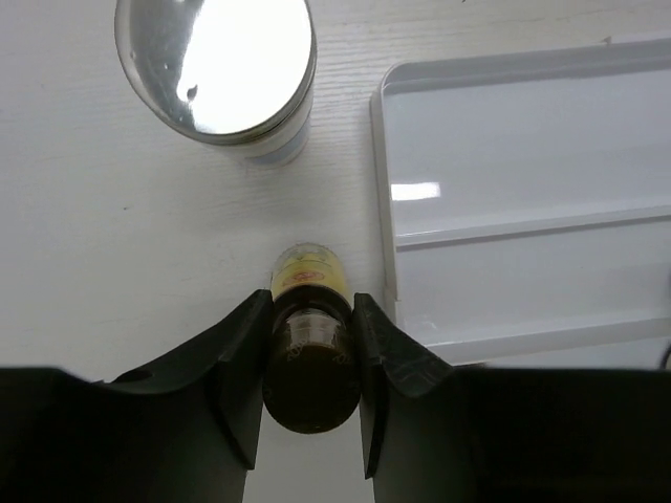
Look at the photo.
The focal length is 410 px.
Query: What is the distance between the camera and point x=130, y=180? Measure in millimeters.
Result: 264 millimetres
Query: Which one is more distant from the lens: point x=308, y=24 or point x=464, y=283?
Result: Point x=464, y=283
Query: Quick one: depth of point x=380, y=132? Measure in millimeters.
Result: 246 millimetres
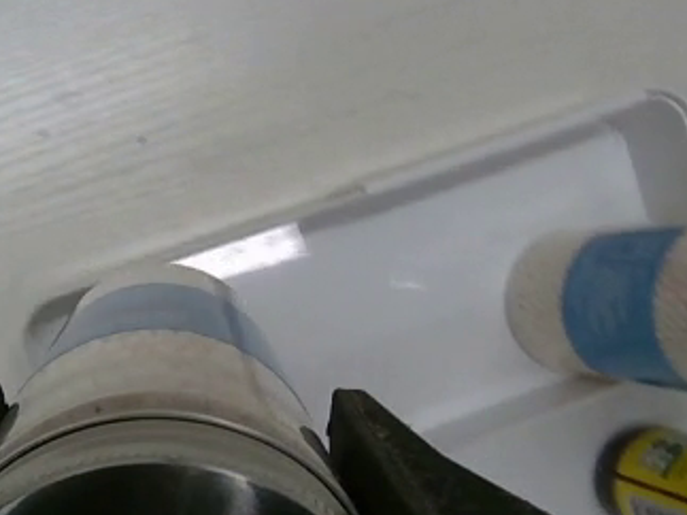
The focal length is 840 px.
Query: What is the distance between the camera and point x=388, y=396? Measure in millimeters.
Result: 343 millimetres
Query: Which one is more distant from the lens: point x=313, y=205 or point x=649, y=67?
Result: Point x=649, y=67
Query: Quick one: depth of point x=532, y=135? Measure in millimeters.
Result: 364 millimetres
